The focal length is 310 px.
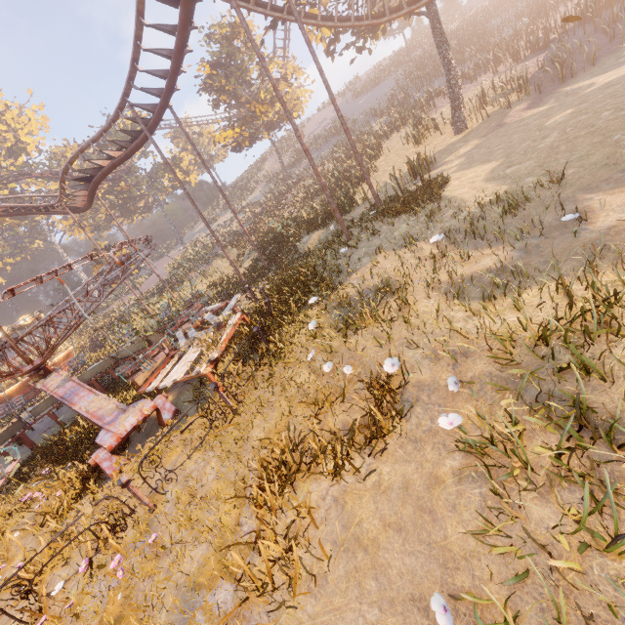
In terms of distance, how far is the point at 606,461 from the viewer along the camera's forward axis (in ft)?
7.43

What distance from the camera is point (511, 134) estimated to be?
12.9 meters

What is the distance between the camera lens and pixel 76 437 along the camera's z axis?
8.48 metres

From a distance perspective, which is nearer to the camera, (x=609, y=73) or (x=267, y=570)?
(x=267, y=570)

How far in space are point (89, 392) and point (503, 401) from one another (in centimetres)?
950

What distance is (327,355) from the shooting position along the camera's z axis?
6113 mm

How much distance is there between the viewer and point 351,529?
10.7 feet

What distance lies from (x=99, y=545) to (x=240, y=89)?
65.5 meters

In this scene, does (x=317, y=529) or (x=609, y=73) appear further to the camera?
(x=609, y=73)

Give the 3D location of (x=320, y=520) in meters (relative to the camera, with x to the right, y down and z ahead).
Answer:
(0.09, 2.31, 3.47)

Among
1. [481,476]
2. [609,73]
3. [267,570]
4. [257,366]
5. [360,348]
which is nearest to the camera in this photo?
[481,476]

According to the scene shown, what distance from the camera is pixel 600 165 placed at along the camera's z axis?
657 cm

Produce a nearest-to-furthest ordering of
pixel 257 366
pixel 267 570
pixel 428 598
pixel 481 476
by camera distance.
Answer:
pixel 428 598 < pixel 481 476 < pixel 267 570 < pixel 257 366

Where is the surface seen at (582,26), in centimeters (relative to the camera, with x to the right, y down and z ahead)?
(1632, -1727, 1889)

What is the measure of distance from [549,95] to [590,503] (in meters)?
19.7

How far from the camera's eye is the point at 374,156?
2420 centimetres

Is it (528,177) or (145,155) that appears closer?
(528,177)

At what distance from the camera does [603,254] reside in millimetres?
4570

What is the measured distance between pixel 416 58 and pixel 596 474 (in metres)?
58.7

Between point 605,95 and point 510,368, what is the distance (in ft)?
40.9

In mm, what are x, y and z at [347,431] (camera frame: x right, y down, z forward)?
(507, 1734, 4566)

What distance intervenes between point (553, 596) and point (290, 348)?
5860 mm

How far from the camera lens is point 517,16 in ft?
104
